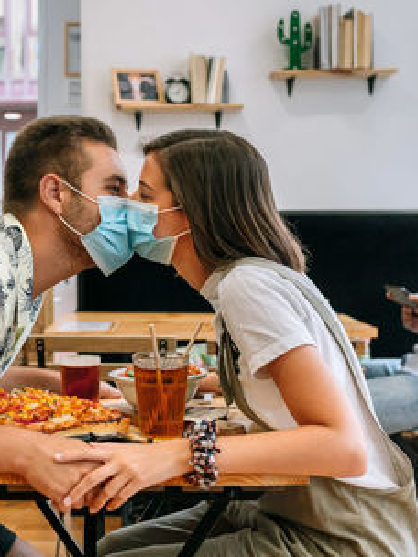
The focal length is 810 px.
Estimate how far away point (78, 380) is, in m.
1.735
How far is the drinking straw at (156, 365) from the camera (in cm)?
141.2
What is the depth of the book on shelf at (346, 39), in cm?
462.5
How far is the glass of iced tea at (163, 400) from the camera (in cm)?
142.1
